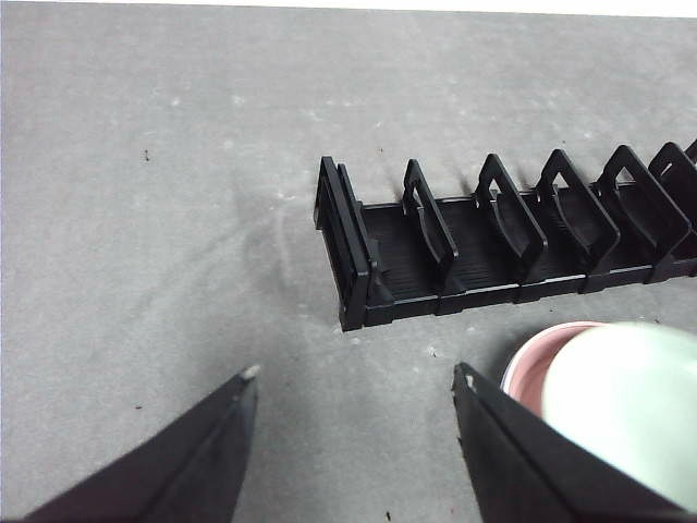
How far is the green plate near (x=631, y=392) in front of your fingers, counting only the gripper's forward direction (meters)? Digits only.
0.227
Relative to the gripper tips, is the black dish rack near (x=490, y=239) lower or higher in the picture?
Higher
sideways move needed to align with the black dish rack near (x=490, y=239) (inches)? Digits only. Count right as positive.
+4.8
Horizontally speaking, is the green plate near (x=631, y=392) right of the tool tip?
Yes
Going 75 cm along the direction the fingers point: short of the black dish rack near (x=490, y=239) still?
No
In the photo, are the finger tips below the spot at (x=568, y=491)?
No
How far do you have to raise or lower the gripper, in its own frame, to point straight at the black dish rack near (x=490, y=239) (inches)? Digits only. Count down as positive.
+2.7
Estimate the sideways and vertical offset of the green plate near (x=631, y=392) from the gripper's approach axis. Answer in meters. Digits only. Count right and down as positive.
[+0.216, +0.163]
